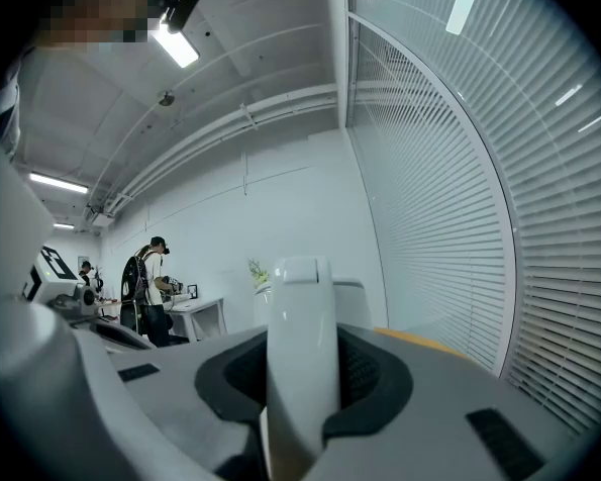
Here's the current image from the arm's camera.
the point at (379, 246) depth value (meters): 1.21
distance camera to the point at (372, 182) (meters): 1.12
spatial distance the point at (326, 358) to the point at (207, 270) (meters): 2.31
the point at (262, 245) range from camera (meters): 1.78
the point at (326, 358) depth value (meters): 0.06
